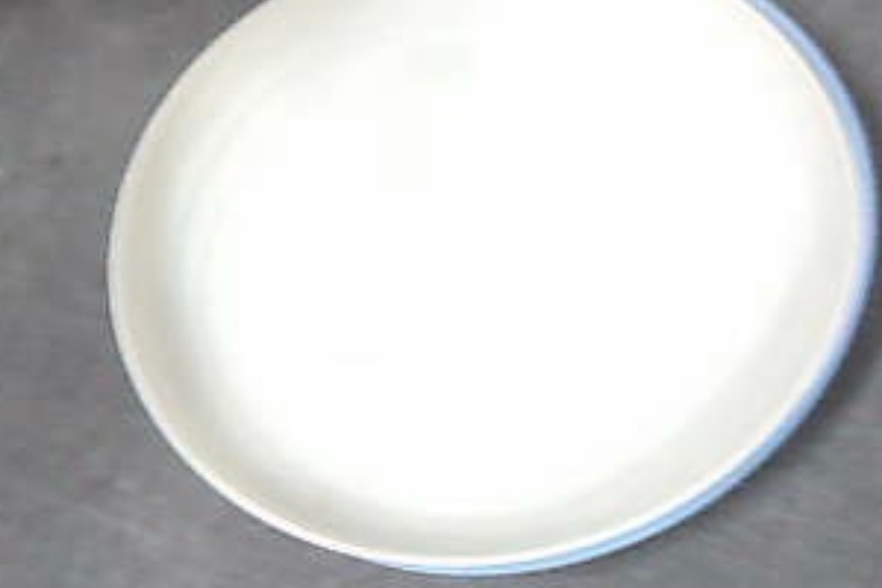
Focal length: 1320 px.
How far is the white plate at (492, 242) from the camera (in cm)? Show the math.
Actual size: about 21.7 cm
Edges: (110, 251), (871, 251)
Size in the image = 871 - 110 = 761 px
Distance from the camera = focal length * actual size / size in the image = 1320 * 21.7 / 761 = 37.6 cm
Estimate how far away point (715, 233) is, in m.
0.38
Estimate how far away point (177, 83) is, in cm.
43.1
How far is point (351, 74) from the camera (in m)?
0.42
